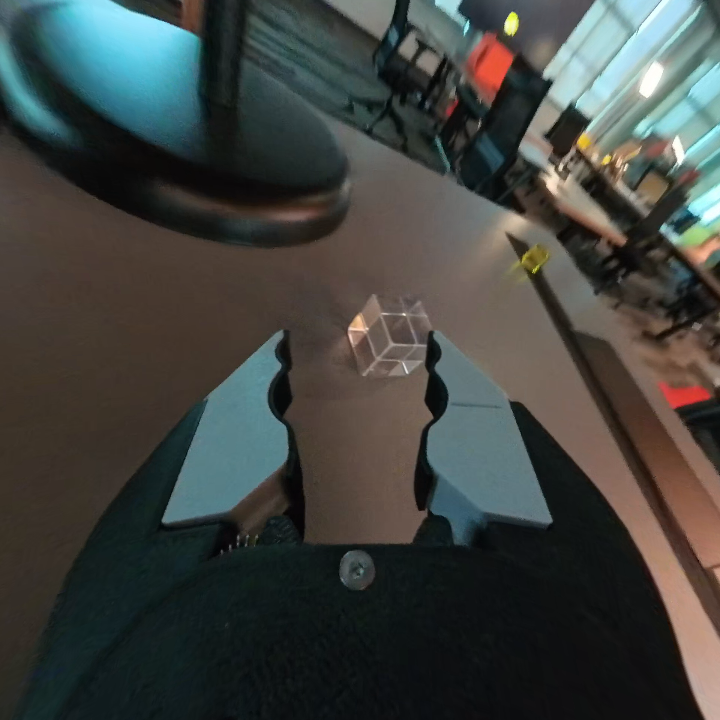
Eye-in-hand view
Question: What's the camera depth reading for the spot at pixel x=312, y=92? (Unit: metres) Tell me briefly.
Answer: Estimated at 2.71 meters.

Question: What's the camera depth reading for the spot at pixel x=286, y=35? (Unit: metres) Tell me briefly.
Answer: Estimated at 3.25 meters.

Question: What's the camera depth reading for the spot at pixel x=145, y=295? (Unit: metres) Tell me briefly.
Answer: Estimated at 0.16 meters.

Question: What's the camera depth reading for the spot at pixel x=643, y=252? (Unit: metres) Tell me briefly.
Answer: Estimated at 3.19 meters.

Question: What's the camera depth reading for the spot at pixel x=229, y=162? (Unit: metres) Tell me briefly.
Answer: Estimated at 0.20 meters.

